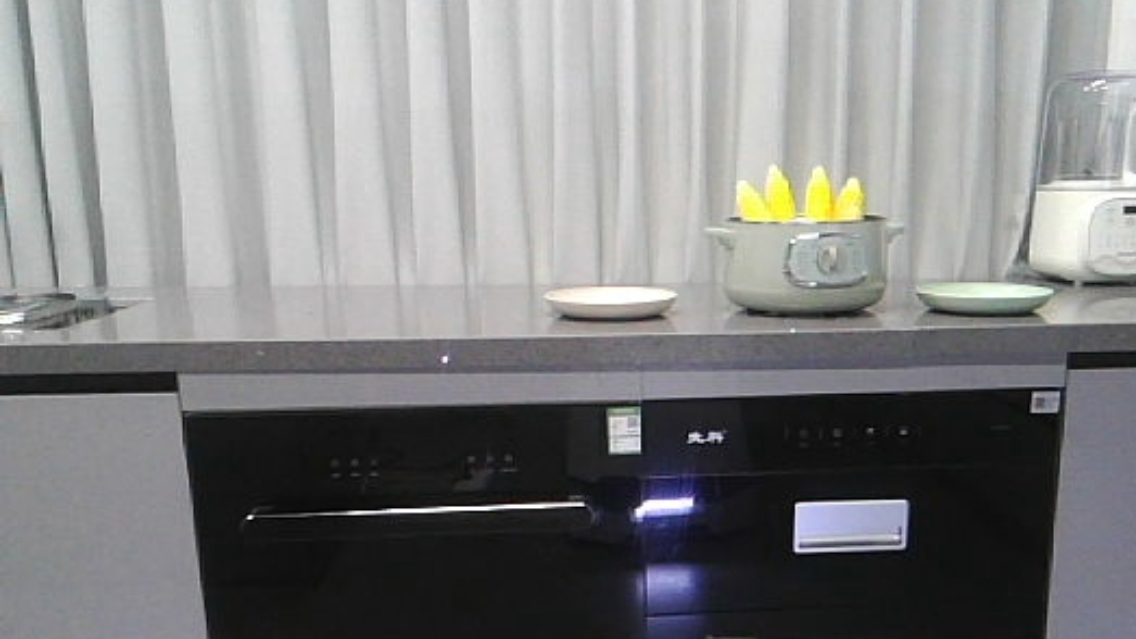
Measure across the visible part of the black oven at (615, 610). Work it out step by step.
True size ≈ 117.4 cm
Endpoints: (208, 623), (1046, 597)
Size in the image = sqrt((1046 - 208)^2 + (623 - 597)^2) = 838 px
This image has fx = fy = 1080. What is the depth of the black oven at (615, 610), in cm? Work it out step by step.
Distance from the camera = focal length * true size / size in the image = 1080 * 117.4 / 838 = 151.3 cm
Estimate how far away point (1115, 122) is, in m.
1.92
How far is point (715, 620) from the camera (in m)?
1.53
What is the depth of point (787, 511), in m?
1.50
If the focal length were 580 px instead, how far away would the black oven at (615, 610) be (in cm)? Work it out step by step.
Distance from the camera = focal length * true size / size in the image = 580 * 117.4 / 838 = 81.3 cm
